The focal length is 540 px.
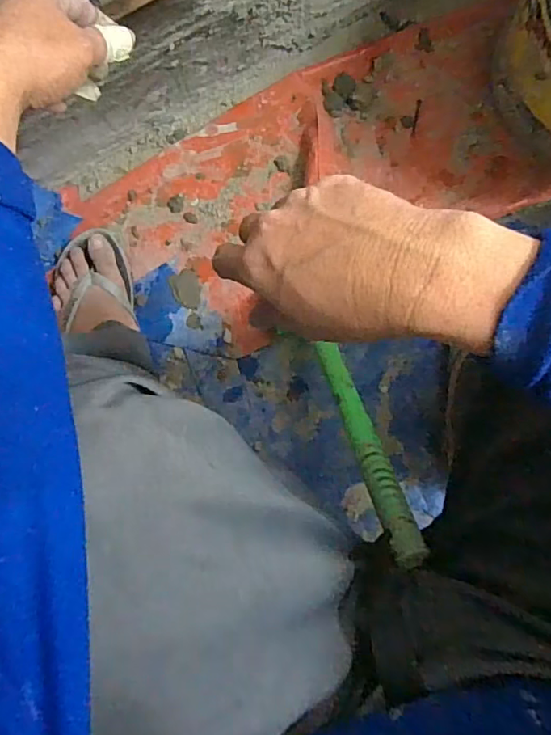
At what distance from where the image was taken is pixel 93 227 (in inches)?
28.32

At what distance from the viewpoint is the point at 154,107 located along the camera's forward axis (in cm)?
64.9

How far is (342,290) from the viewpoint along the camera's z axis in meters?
0.253

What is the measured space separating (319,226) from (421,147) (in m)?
0.532

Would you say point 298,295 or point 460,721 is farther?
point 460,721

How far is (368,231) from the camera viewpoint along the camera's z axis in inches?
9.82

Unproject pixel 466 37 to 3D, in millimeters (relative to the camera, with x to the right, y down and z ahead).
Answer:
(258, -448, 687)

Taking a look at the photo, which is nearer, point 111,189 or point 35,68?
point 35,68

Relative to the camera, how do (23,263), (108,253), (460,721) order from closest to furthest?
(23,263) → (460,721) → (108,253)

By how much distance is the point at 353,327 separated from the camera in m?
0.261

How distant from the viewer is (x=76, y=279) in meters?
0.692

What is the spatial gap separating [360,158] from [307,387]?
0.316 metres

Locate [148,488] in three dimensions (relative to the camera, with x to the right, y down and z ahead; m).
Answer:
(-0.061, 0.054, 0.267)

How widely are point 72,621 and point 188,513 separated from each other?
0.240ft

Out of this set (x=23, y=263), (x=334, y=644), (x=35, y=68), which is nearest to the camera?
(x=23, y=263)

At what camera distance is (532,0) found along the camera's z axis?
21.38 inches

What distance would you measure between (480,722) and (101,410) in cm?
24.4

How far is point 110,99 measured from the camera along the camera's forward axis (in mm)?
581

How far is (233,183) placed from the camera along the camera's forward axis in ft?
2.352

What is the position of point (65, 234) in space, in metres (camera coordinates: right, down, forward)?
(-0.290, -0.185, 0.708)

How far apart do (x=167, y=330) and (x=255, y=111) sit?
320 mm

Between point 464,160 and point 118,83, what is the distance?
458 mm

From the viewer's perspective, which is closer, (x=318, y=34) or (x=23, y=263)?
(x=23, y=263)
